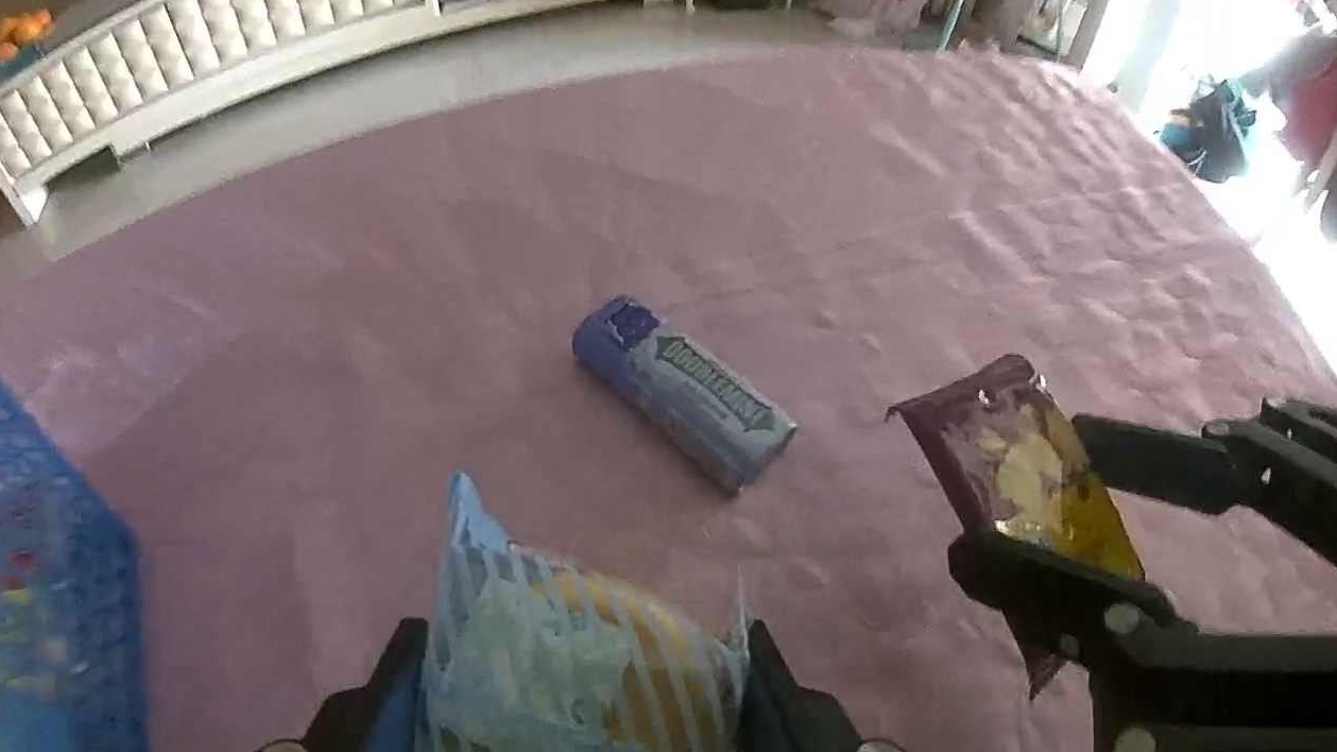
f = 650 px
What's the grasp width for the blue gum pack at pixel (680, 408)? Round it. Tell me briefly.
Maybe 0.03 m.
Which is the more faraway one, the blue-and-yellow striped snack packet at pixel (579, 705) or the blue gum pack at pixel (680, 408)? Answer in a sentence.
The blue gum pack lies farther out.
